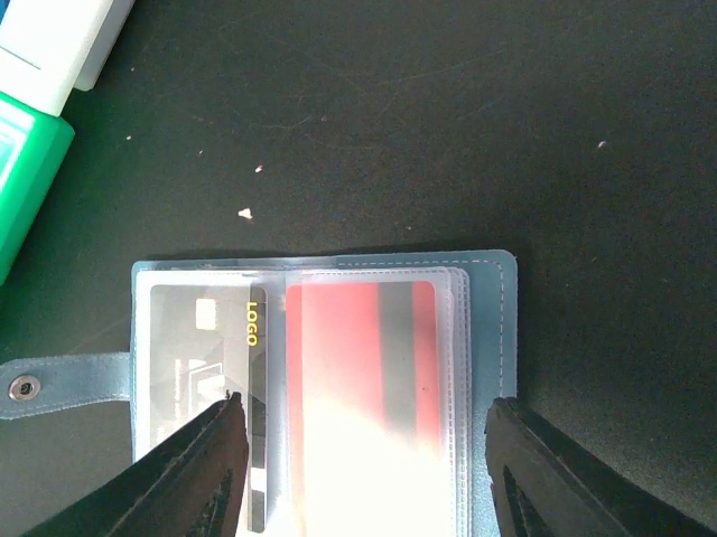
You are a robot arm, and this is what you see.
Q1. Okay, how far behind point (513, 483) does point (547, 380) sit?
A1. Compared with point (513, 483), point (547, 380) is farther from the lens by 1.7 inches.

Q2. Tell me how far into the scene point (402, 462) sits, measured from the camera.
A2. Point (402, 462) has a depth from the camera of 5.0 inches.

Q3. From where this photo was taken, how far away is point (21, 476)?
A3. From where the picture was taken, point (21, 476) is about 9.1 inches away.

Q4. How far is point (198, 167) from where the picture was taken?
A4. Point (198, 167) is at a depth of 7.2 inches.

Q5. Tell me the distance from the camera to point (85, 129).
A5. Seen from the camera, point (85, 129) lies at a depth of 8.5 inches.

Q6. How far away from the viewer does point (24, 326) sit?
A6. Point (24, 326) sits 9.2 inches from the camera.

